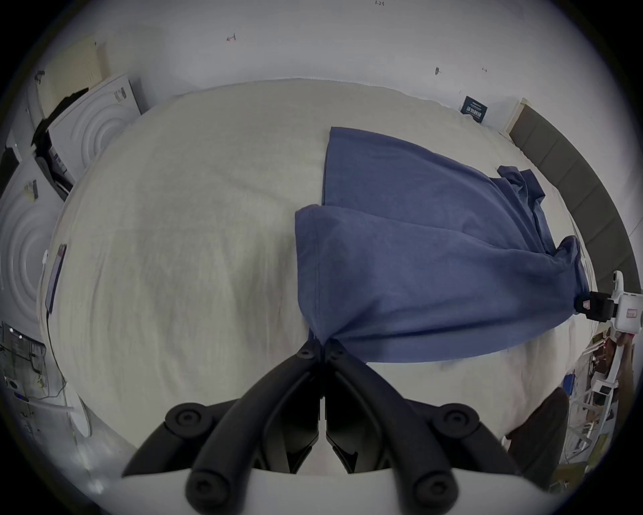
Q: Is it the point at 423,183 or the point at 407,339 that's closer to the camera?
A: point at 407,339
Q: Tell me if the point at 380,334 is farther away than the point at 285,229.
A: no
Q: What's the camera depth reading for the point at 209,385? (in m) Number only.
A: 0.127
